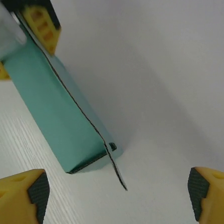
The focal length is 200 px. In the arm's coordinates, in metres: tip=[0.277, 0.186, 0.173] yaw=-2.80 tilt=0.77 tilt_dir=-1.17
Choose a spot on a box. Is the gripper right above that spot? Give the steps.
Box: at (57, 114)
Spot straight below the gripper: (127, 170)
Error right in the picture ≈ -0.053 m
Error up in the picture ≈ 0.045 m
Picture right, in the arm's axes = (cos(yaw), sin(yaw)) = (cos(-2.80), sin(-2.80)) = (-0.942, -0.335)
Picture up, in the arm's axes = (-sin(yaw), cos(yaw)) = (0.335, -0.942)
Move = error right × picture right + error up × picture up = -0.053 × (-0.942, -0.335) + 0.045 × (0.335, -0.942) = (0.065, -0.025) m
Goal = tip + move = (0.277, 0.186) + (0.065, -0.025) = (0.342, 0.161) m
Length of the move = √(0.065² + (-0.025)²) = 0.070 m
Lined up (within 0.02 m)? 0.070 ≥ 0.02, so no
